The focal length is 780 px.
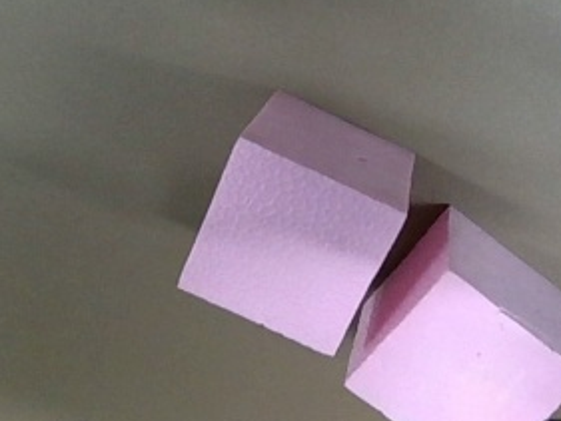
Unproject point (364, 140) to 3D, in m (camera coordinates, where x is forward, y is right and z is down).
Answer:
(0.291, 0.032, -0.027)

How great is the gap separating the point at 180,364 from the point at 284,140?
0.14m

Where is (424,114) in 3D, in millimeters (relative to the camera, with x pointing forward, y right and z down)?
(292, 56, -37)

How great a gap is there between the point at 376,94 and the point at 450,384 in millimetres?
110

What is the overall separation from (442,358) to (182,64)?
0.492 ft

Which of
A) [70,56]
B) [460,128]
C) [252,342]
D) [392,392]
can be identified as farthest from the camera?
[252,342]

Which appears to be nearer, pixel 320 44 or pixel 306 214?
pixel 306 214

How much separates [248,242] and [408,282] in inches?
2.51

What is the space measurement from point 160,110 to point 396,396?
0.476ft

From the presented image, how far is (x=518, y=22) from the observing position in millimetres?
271

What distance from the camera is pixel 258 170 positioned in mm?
248

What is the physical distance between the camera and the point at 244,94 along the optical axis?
307 millimetres

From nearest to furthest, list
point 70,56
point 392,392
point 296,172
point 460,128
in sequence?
point 296,172, point 392,392, point 460,128, point 70,56

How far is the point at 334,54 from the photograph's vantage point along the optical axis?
0.29 metres

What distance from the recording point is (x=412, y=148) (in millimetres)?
298

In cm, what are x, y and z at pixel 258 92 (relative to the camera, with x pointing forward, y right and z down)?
(30.5, -0.8, -4.7)

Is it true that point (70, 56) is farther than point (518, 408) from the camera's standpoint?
Yes

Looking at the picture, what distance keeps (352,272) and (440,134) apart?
0.243ft

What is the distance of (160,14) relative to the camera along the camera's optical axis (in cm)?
30.4

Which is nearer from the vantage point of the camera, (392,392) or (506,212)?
(392,392)

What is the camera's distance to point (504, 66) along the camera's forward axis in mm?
278

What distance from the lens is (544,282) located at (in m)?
0.30

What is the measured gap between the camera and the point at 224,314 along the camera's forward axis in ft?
1.13
